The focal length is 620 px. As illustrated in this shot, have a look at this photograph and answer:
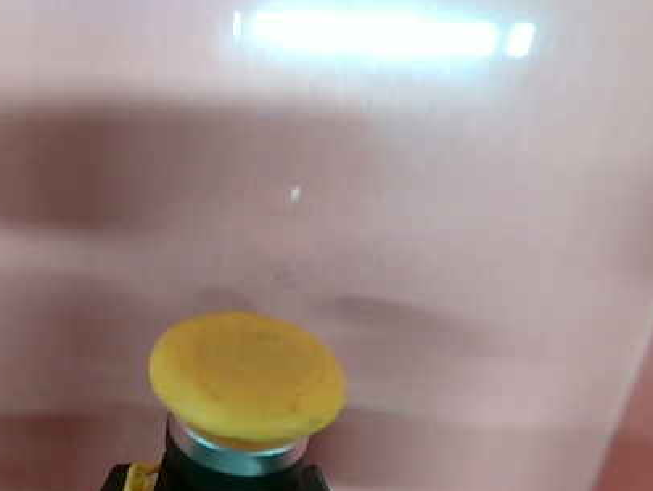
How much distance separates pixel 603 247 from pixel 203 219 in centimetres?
10.9

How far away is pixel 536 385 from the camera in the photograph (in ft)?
0.610

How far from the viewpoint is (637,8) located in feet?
0.533

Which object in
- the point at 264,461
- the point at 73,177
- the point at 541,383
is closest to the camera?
the point at 264,461

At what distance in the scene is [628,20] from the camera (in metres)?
0.163

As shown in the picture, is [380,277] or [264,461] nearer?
[264,461]

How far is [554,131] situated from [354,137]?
0.168 ft

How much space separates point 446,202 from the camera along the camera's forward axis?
0.171 m

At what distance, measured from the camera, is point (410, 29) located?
16.0 cm

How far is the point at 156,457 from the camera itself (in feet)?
0.607

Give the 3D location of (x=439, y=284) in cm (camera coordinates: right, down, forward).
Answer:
(3.1, 1.1, 17.6)

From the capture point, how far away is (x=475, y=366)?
183 mm

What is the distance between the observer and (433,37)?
0.161m

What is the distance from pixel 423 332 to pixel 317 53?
0.081 meters

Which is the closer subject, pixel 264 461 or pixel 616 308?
pixel 264 461

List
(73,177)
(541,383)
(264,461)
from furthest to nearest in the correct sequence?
(541,383) > (73,177) > (264,461)

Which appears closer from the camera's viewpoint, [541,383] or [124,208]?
[124,208]

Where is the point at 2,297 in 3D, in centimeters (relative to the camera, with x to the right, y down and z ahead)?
(-9.3, 1.5, 16.9)

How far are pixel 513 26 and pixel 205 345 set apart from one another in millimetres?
108

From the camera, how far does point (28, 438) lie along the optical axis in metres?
0.180

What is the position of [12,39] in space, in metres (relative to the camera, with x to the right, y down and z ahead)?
(-0.080, -0.052, 0.153)

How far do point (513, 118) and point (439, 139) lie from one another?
1.9cm

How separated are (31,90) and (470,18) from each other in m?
0.112
